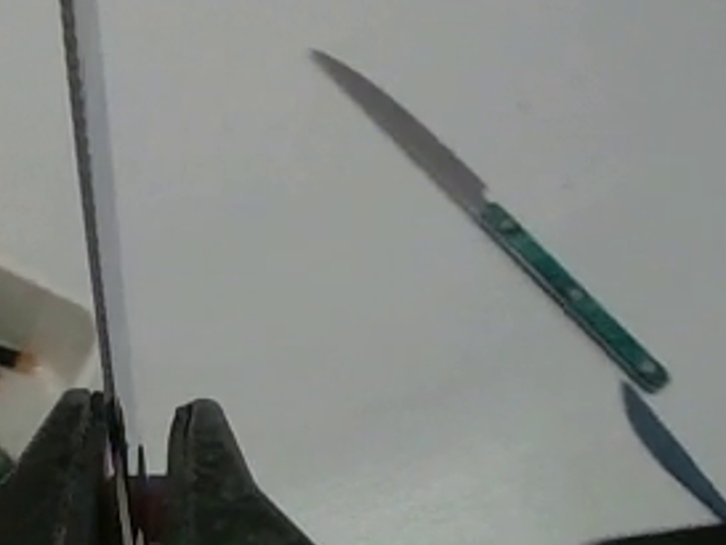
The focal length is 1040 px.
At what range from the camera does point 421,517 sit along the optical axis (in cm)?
43.6

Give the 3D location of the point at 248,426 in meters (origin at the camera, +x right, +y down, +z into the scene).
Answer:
(-0.048, 0.064, 0.430)

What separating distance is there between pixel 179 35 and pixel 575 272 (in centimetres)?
22.7

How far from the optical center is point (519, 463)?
1.519 ft

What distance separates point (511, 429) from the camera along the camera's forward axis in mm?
471

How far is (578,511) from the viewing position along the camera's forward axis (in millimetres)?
461

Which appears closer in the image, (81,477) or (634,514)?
(81,477)

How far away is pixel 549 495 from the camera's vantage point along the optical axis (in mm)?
460

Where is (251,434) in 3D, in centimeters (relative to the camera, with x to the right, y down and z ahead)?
(-4.7, 6.7, 42.9)

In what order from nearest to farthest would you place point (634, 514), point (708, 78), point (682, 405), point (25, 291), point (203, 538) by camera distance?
1. point (203, 538)
2. point (25, 291)
3. point (634, 514)
4. point (682, 405)
5. point (708, 78)

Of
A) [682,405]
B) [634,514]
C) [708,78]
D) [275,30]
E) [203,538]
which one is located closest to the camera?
[203,538]

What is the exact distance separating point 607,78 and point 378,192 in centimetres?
16.6

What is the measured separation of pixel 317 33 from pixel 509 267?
0.516ft

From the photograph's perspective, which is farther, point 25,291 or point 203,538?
point 25,291

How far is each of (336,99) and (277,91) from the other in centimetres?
3.0

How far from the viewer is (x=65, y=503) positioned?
9.6 cm

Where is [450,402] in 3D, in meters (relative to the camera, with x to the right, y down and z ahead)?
(0.037, 0.057, 0.467)

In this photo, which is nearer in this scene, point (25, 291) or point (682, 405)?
point (25, 291)

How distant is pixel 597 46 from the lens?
0.608 m

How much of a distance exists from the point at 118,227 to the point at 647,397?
0.254 m

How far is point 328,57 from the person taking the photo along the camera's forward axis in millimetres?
541

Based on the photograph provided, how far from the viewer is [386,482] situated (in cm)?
43.8

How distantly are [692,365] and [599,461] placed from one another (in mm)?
77
